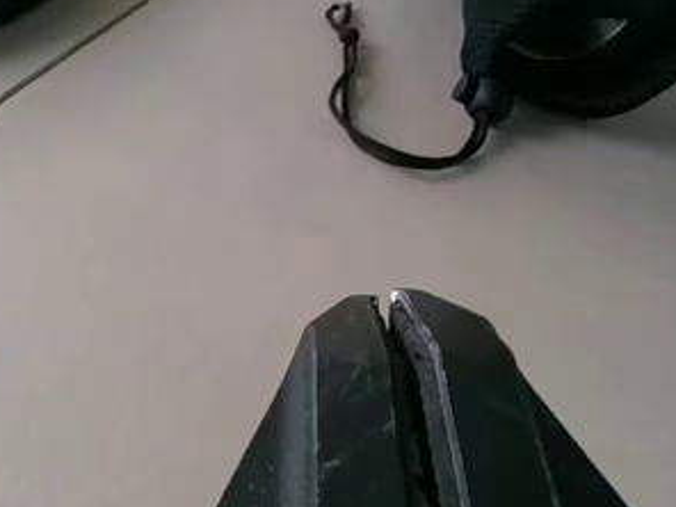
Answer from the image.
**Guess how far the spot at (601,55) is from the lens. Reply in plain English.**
The spot at (601,55) is at a depth of 28.2 centimetres.

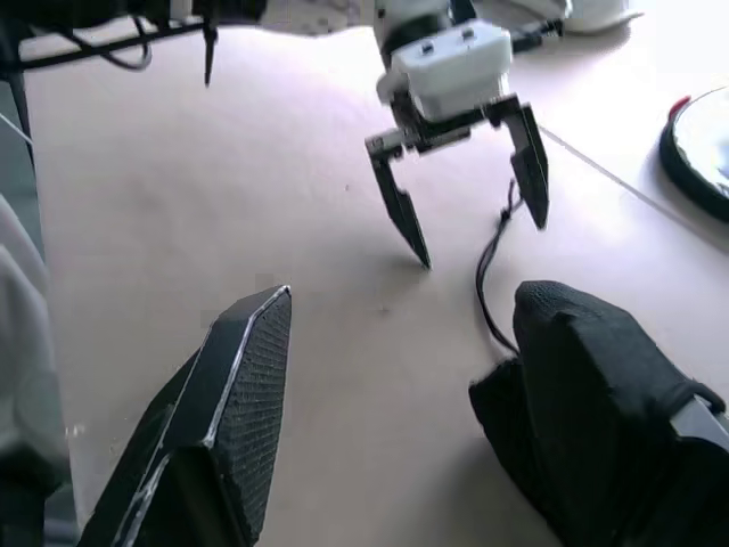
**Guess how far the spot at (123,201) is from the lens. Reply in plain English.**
The spot at (123,201) is at a depth of 35.9 centimetres.

